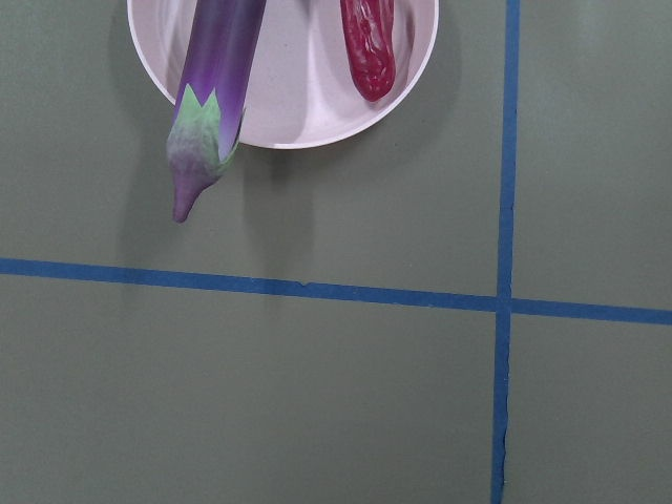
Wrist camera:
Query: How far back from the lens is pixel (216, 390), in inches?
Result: 12.2
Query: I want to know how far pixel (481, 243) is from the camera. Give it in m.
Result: 0.330
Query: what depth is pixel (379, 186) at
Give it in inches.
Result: 13.0
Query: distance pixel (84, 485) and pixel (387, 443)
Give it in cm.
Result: 19.0
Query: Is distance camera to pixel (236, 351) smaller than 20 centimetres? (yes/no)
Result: No
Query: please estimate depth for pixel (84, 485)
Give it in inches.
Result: 11.8
